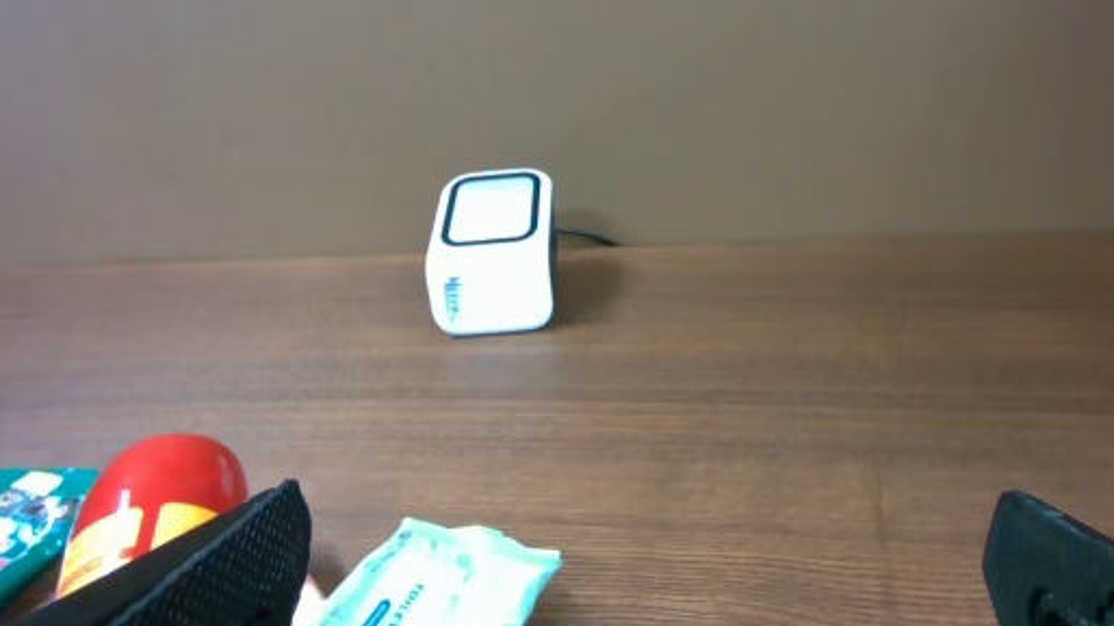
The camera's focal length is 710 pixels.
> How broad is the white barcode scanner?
About 9.4 cm.
